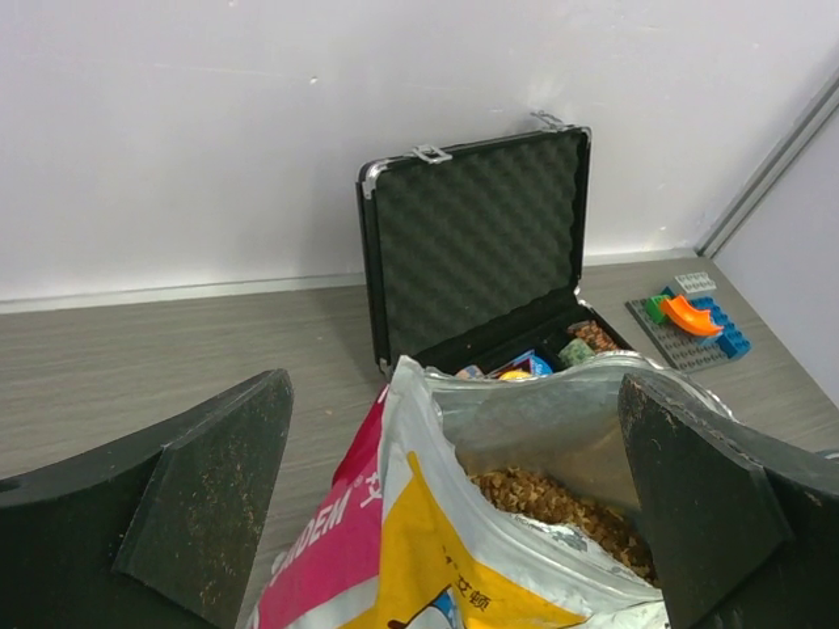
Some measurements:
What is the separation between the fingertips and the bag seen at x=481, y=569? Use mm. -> 102
